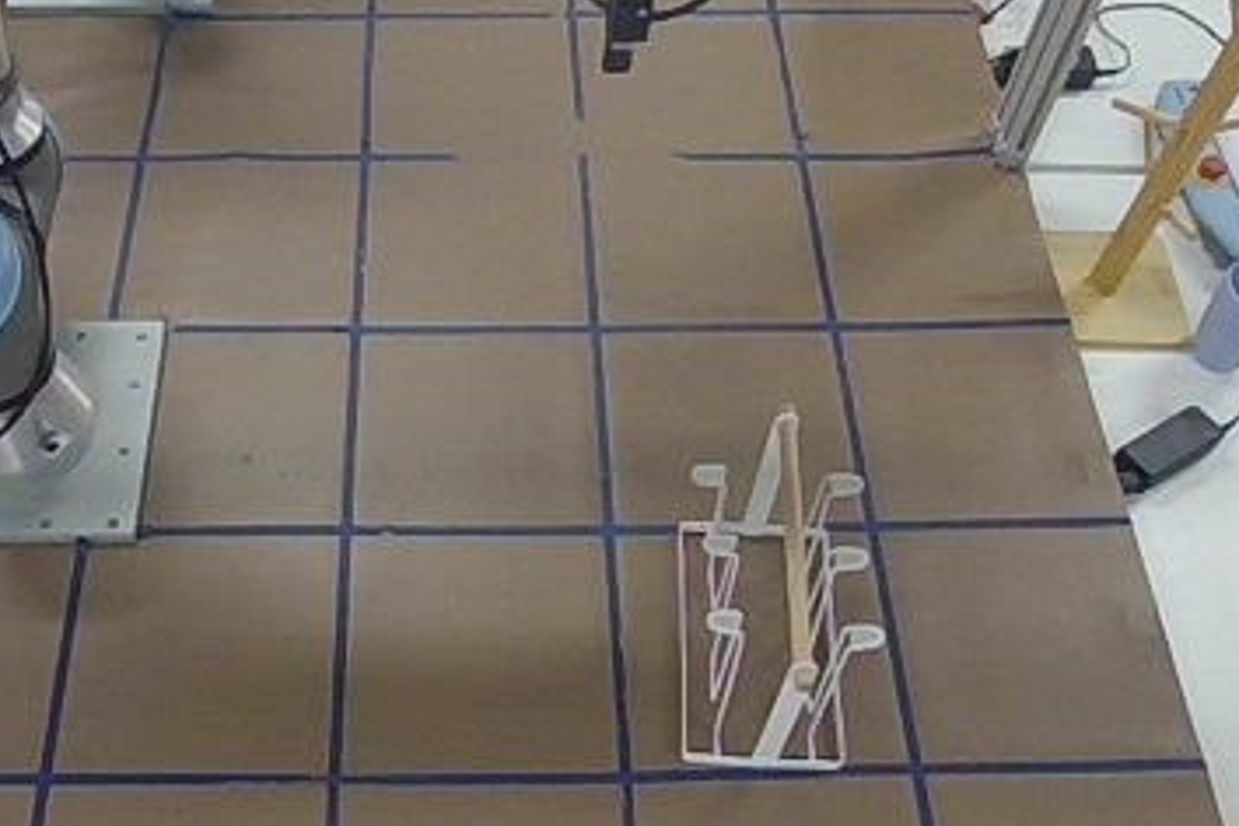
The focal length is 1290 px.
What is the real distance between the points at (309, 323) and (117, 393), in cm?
20.4
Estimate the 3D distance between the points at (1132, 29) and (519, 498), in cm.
109.6
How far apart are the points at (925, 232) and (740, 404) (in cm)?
31.1
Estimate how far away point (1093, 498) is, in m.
1.187
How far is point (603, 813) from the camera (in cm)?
104.3
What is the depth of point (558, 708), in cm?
109.2
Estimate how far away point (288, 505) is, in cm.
119.2
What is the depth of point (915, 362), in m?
1.270
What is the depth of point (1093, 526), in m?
1.176
